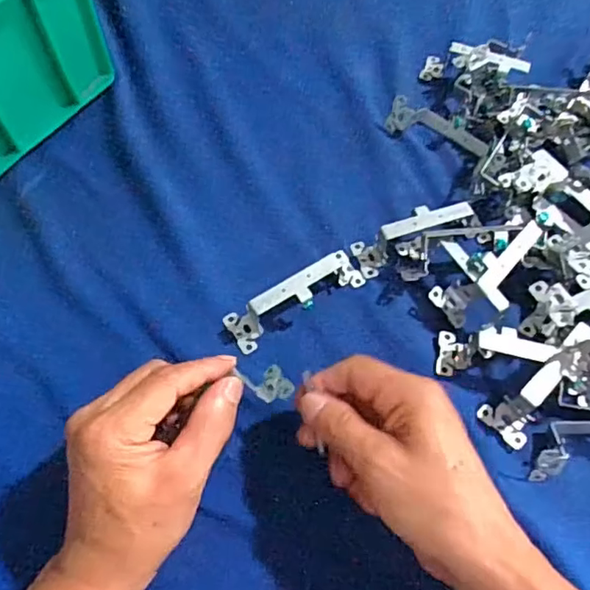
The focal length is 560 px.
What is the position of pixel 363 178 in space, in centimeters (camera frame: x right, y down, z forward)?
(5.6, -9.5, 45.9)

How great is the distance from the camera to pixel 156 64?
52.6cm

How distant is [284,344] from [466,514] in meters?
0.172

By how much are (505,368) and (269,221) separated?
20.7 centimetres

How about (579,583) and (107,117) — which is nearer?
(579,583)

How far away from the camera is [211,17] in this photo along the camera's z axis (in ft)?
1.825

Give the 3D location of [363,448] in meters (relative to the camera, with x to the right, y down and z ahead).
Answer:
(0.036, 0.080, 0.291)

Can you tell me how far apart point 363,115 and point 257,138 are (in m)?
0.095

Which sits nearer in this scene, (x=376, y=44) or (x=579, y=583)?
(x=579, y=583)

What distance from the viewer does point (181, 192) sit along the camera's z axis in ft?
1.499

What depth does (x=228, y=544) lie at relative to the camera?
34.3 centimetres

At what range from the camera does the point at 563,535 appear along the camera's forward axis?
0.340 metres

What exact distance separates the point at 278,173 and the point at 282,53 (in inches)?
5.57

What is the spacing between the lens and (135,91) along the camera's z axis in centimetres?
50.8

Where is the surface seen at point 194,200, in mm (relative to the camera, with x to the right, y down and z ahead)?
(-81, -77, 454)

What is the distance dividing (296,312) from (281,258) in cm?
4.7

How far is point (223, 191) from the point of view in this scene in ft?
1.505

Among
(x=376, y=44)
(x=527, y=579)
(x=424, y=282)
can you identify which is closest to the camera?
(x=527, y=579)

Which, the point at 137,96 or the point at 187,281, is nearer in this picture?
the point at 187,281

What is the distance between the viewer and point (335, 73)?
0.515 meters

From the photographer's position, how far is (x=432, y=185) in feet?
1.503

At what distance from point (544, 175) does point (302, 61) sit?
0.808 feet

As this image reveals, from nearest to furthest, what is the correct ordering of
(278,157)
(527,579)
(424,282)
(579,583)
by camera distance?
(527,579)
(579,583)
(424,282)
(278,157)
